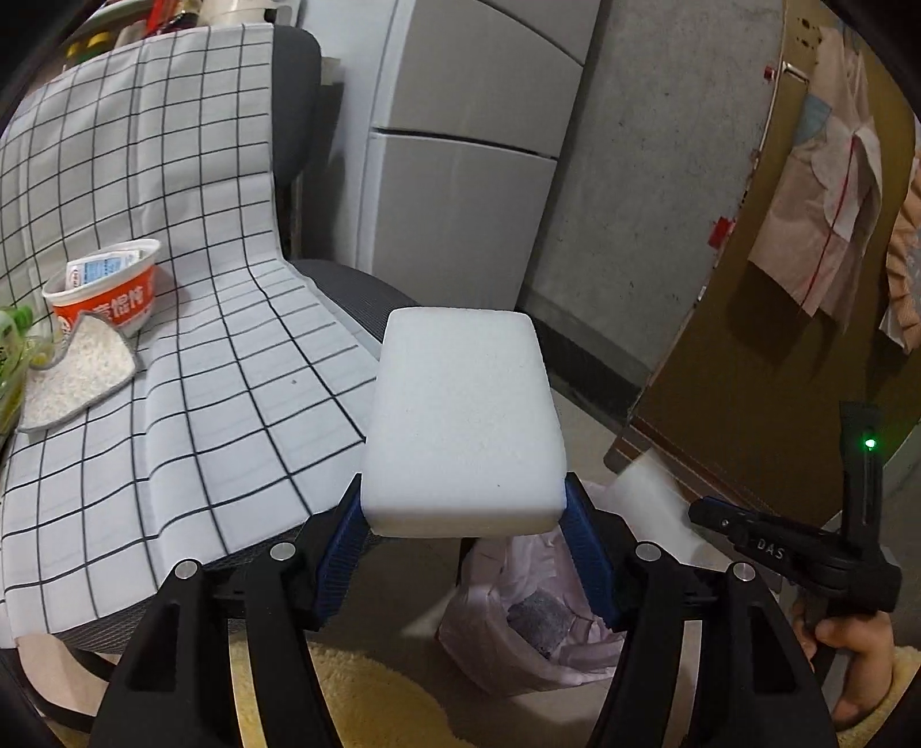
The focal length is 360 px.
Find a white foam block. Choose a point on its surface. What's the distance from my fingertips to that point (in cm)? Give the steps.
Where the fingertips would meet: pixel (463, 483), depth ~ 13.1 cm
White foam block: pixel (465, 455), depth ~ 11.4 cm
Ahead = object depth - fingertip depth = 11.4 - 13.1 = -1.7 cm
Right of the fingertips ~ 0.1 cm
Down from the fingertips ~ -1.4 cm
Distance = sqrt(ahead**2 + right**2 + down**2) = sqrt((-1.7)**2 + 0.1**2 + (-1.4)**2) = 2.2 cm
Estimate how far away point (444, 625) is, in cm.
37.5
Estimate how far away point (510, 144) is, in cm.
55.4
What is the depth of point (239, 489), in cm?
15.0
